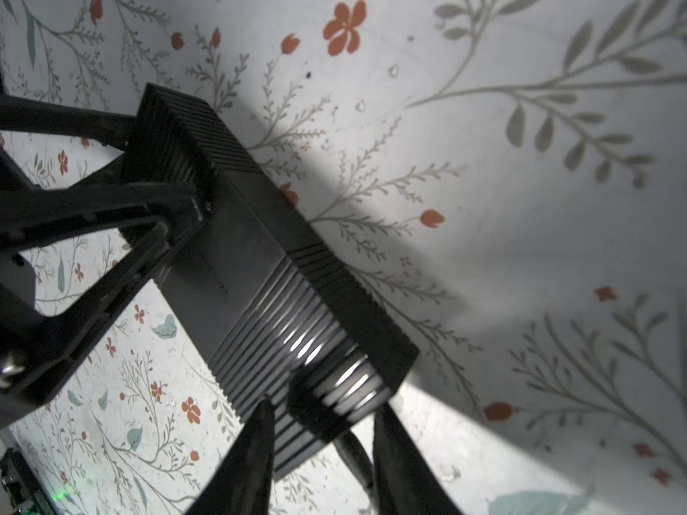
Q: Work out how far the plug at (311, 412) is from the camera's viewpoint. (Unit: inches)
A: about 3.8 in
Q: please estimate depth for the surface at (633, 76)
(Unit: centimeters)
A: about 7.3 cm
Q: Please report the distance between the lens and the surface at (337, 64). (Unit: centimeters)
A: about 10.3 cm
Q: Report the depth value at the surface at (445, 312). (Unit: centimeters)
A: about 10.0 cm
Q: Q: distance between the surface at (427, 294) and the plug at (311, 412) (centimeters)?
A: about 5.3 cm
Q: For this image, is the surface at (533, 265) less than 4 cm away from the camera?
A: no
